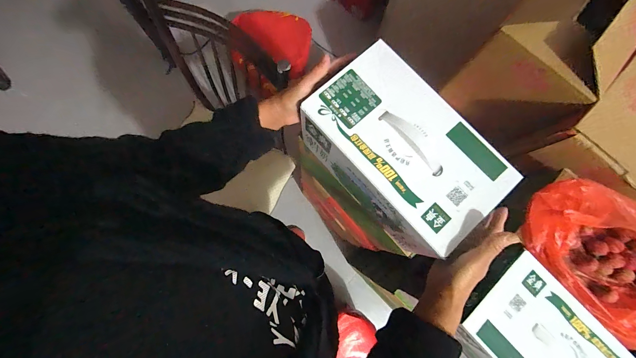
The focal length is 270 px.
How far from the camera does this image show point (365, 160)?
1.209ft

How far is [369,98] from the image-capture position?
1.261 ft

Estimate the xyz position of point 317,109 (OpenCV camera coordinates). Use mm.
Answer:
(-1, -97, 376)

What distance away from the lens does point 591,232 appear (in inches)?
19.70

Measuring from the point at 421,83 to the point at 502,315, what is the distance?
369 mm

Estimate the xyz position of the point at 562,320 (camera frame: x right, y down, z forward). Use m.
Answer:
(0.373, 0.216, 0.413)

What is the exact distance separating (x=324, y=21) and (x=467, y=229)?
1849 mm

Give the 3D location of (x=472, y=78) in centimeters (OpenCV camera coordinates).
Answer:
(38.5, -25.0, 67.3)

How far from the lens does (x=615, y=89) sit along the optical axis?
536 millimetres

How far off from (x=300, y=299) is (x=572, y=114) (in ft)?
2.199

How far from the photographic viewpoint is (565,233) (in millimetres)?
478

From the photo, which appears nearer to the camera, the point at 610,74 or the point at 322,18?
the point at 610,74

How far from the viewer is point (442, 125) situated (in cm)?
37.9

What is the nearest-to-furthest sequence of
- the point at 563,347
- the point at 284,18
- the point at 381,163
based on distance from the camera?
the point at 381,163 < the point at 563,347 < the point at 284,18

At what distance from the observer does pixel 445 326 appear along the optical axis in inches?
12.61

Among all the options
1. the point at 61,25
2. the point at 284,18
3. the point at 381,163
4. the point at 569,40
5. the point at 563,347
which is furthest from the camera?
the point at 61,25

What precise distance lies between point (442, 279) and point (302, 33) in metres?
1.327

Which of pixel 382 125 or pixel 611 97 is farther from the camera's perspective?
pixel 611 97

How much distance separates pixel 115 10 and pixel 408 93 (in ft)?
6.767

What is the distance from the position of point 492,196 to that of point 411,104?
0.540ft

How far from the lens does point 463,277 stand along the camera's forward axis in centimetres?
32.7

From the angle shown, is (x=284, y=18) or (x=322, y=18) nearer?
(x=284, y=18)

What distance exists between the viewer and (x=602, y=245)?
1.651 ft
